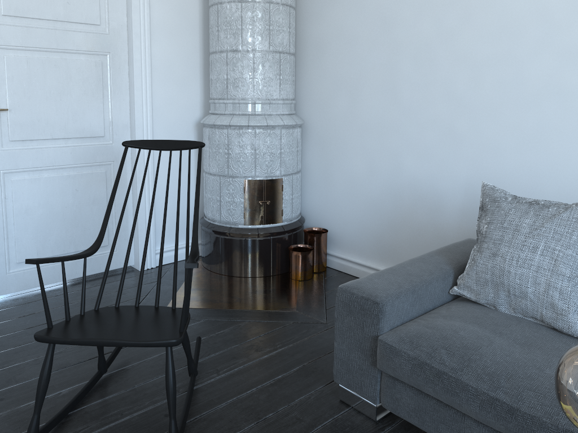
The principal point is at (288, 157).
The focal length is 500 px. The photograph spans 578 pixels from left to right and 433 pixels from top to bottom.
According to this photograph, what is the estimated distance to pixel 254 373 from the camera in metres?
2.19

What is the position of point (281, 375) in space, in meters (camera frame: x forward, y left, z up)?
(2.17, 0.03, -0.96)

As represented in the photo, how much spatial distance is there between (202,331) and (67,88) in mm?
1705

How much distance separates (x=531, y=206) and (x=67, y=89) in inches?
105

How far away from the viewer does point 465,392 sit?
152 centimetres

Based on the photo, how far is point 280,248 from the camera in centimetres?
339

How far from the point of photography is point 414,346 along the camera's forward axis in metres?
1.71

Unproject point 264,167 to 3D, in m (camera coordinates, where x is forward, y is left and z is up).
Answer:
(3.29, 0.16, -0.07)

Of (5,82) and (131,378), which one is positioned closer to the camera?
(131,378)

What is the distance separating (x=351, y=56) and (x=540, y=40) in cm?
119

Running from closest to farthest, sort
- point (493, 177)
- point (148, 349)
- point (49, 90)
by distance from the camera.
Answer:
point (148, 349) < point (493, 177) < point (49, 90)

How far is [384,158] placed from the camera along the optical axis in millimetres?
3147

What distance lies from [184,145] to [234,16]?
125 cm

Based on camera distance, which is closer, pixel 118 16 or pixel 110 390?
pixel 110 390

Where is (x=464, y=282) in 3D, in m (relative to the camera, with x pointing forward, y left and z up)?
(2.04, -0.72, -0.51)

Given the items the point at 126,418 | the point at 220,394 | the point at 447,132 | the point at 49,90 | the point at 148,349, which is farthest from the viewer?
the point at 49,90

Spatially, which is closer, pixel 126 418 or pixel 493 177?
pixel 126 418

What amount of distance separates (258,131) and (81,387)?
1.77 metres

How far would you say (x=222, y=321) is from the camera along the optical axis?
2697 millimetres

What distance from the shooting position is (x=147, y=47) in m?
3.34

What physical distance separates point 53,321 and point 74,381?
666mm

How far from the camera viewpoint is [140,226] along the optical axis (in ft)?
11.2

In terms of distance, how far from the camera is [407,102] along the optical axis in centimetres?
299
